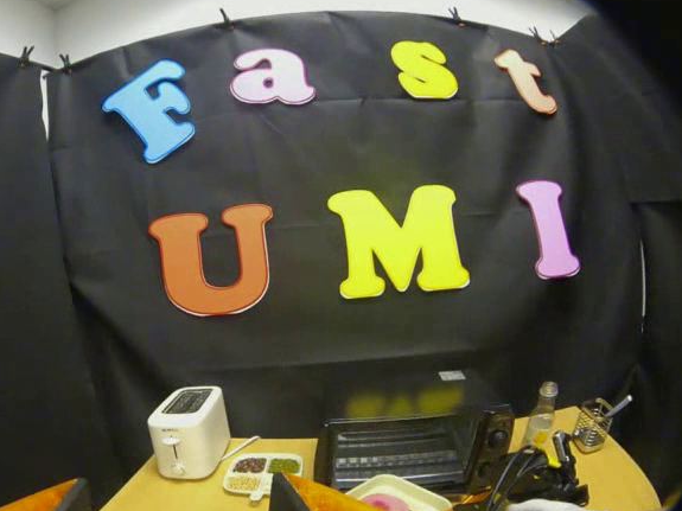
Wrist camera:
What's the 3D distance point (166, 505) to point (147, 343)?
1. 31.3 inches 2. 19.0 inches
2
Tell me which of point (27, 72) and point (378, 484) sits nearer to the lens.
1. point (378, 484) 2. point (27, 72)
1
Judging from the image, how far is point (375, 451) from point (378, 484)?
1. 4.5 inches 2. 7.8 inches
1
